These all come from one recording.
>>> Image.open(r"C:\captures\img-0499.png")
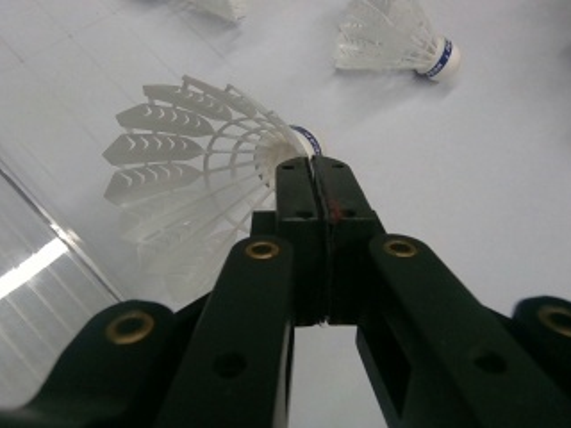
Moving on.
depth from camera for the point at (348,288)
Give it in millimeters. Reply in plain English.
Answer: Looks like 90 mm.
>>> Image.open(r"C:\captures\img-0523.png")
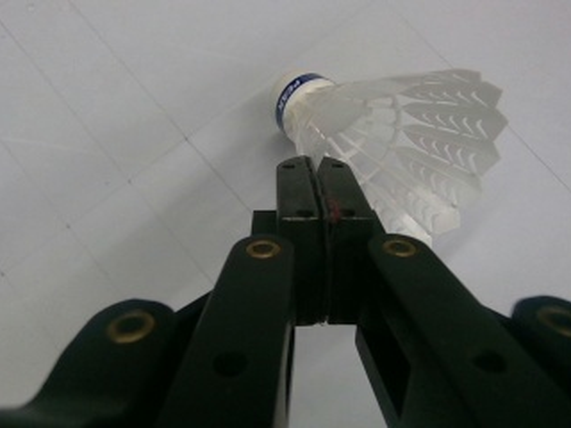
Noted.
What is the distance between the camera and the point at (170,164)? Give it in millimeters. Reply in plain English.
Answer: Maybe 215 mm.
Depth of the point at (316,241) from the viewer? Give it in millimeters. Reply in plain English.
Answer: Roughly 90 mm.
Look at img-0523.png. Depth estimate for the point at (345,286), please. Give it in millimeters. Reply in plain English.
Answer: Close to 91 mm.
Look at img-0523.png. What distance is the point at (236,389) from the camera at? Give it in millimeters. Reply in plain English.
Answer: About 50 mm from the camera.
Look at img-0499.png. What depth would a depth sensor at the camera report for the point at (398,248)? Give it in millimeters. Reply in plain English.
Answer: That's 82 mm.
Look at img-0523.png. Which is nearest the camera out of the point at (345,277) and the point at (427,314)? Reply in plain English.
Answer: That would be the point at (427,314).
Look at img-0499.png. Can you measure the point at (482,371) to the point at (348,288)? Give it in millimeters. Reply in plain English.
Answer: Looks like 40 mm.
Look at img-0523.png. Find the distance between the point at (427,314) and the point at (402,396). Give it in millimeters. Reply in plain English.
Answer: The distance is about 20 mm.
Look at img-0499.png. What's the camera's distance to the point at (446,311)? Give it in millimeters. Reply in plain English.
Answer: Depth: 63 mm.
